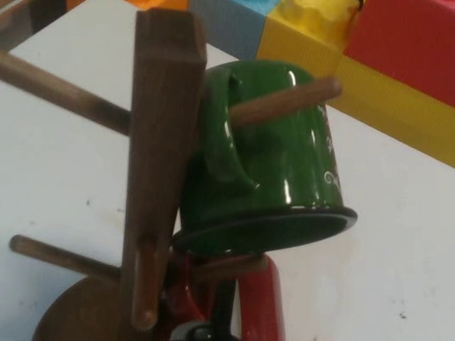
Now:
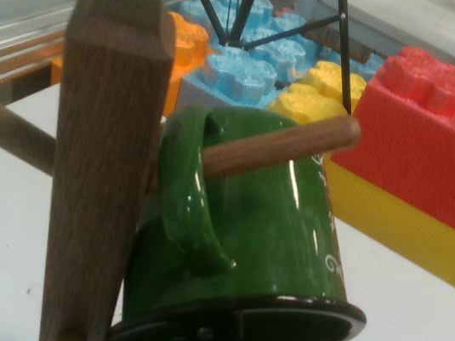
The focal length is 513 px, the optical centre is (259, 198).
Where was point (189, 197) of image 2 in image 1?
[221, 143]
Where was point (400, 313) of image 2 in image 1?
[406, 198]
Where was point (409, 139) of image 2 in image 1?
[420, 28]
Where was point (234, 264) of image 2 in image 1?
[257, 185]
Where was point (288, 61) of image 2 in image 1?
out of view
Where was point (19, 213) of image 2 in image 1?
[67, 135]
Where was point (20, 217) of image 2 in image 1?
[68, 139]
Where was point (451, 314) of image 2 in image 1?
[453, 195]
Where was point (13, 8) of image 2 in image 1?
out of view
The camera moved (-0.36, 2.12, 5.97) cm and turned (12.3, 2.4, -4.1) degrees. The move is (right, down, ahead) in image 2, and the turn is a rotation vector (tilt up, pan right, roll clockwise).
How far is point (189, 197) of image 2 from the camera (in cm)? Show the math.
Same point in image 1: (221, 143)
Lens distortion: small
With the camera's turn undone = (221, 143) rotated by (-12.3, -2.4, 4.1) degrees = (199, 250)
Parallax in y = 250 - 197 = 53 px
Pixels from centre = 250 - 198 = 52 px
Depth = (focal length * move down - pixels from centre * move ahead) / parallax = (513 * 2.12 - 52 * 5.97) / 53 = (1087.56 - 310.44) / 53 = 777.12 / 53 = 14.7 cm
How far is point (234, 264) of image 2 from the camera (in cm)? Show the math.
Same point in image 1: (257, 185)
Lens distortion: small
With the camera's turn undone = (257, 185) rotated by (-12.3, -2.4, 4.1) degrees = (232, 295)
Parallax in y = 295 - 264 = 31 px
Pixels from centre = 295 - 198 = 97 px
Depth = (focal length * move down - pixels from centre * move ahead) / parallax = (513 * 2.12 - 97 * 5.97) / 31 = (1087.56 - 579.09) / 31 = 508.47 / 31 = 16.4 cm
